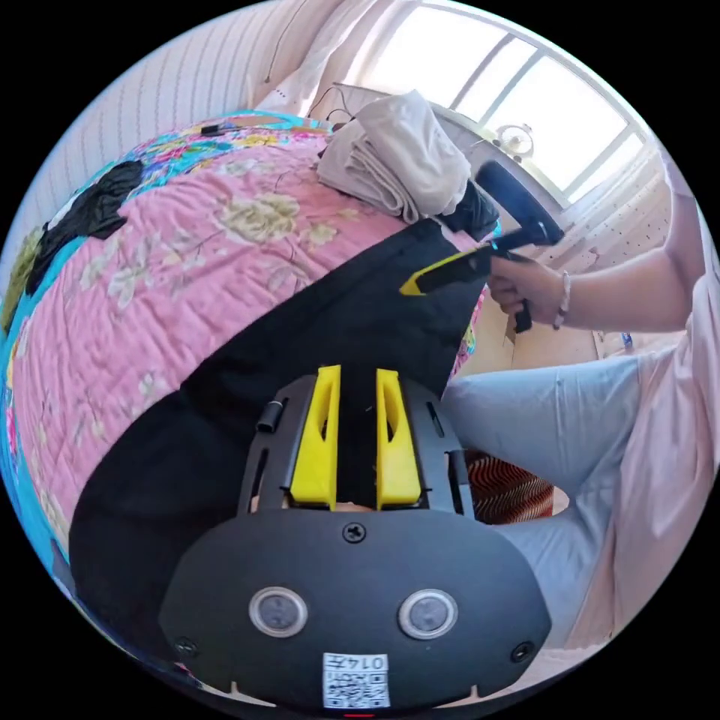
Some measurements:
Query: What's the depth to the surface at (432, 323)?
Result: approx. 398 mm
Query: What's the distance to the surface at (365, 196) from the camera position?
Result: approx. 463 mm
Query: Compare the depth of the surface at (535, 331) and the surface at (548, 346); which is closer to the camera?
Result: the surface at (548, 346)
